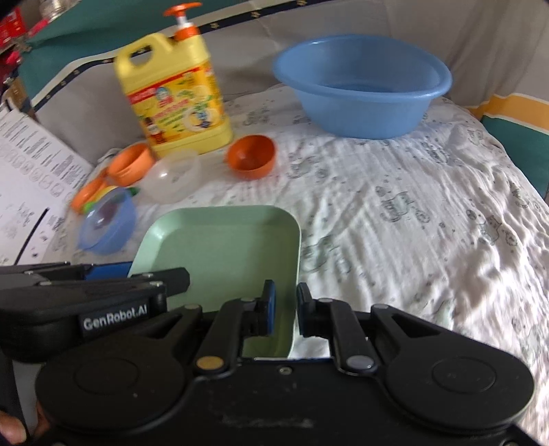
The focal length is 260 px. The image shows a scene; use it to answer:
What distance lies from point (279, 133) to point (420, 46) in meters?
0.344

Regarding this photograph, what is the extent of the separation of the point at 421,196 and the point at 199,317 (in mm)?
258

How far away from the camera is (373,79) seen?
417 mm

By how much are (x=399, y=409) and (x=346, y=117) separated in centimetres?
32.3

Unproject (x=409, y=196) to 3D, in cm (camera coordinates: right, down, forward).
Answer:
(13.9, -3.3, 25.9)

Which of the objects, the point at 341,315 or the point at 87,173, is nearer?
the point at 341,315

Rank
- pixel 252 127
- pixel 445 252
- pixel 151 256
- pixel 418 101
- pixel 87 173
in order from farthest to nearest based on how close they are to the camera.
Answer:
pixel 87 173 → pixel 252 127 → pixel 418 101 → pixel 445 252 → pixel 151 256

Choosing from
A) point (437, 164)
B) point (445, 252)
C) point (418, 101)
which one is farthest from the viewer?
point (437, 164)

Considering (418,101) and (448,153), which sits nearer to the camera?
(418,101)

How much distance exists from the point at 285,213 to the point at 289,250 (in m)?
0.028

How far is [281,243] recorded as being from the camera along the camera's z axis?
0.178m

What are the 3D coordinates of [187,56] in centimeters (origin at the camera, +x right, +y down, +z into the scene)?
(-13.5, -23.8, 28.1)

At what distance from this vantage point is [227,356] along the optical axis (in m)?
0.058

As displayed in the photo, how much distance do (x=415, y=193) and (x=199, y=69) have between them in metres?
0.332

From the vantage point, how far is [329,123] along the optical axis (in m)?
0.335

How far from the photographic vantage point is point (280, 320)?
145mm

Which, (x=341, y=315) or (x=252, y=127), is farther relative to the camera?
(x=252, y=127)

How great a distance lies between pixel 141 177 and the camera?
401 millimetres

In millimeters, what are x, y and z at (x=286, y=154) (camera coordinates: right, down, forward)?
(3, -101, 346)

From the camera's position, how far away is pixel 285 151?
350 mm

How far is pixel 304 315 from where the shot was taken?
0.099 meters

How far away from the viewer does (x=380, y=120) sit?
0.291 m

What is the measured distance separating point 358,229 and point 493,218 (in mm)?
163
